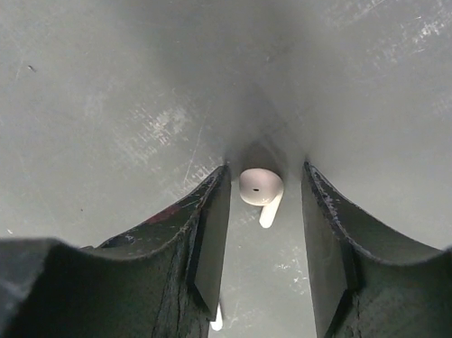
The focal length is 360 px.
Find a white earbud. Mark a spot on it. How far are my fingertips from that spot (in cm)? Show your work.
Where the fingertips would meet: pixel (266, 172), depth ≈ 14.9 cm
White earbud: pixel (260, 184), depth ≈ 14.6 cm
Ahead = object depth - fingertip depth = 14.6 - 14.9 = -0.3 cm
Right of the fingertips ≈ -0.2 cm
Down from the fingertips ≈ 0.4 cm
Straight-line distance = sqrt(ahead^2 + right^2 + down^2) = sqrt((-0.3)^2 + (-0.2)^2 + 0.4^2) = 0.5 cm
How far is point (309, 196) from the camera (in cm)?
11.4
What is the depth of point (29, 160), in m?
0.155
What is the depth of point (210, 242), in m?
0.097
